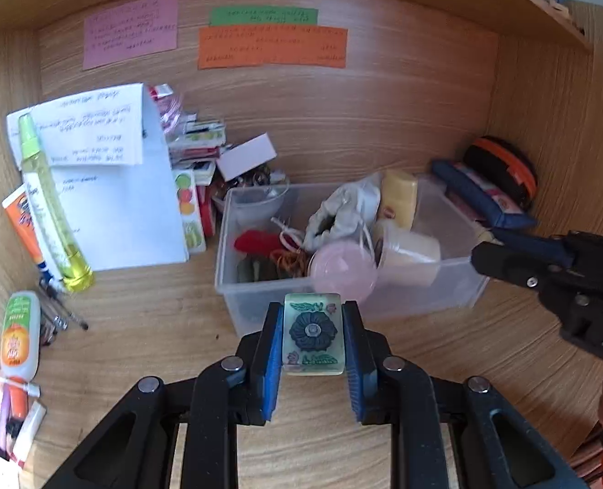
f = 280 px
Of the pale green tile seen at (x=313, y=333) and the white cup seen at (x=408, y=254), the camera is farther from the white cup.
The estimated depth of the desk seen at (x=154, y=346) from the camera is 22 centimeters.
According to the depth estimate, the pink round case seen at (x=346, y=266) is 24 centimeters from the camera.
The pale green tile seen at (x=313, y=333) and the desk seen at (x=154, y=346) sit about 19 centimeters from each other.
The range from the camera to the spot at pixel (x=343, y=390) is 20 centimeters.
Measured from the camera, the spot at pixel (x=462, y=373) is 20 centimeters away.
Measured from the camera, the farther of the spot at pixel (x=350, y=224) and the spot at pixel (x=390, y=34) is the spot at pixel (x=390, y=34).
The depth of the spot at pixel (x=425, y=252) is 26 centimeters.
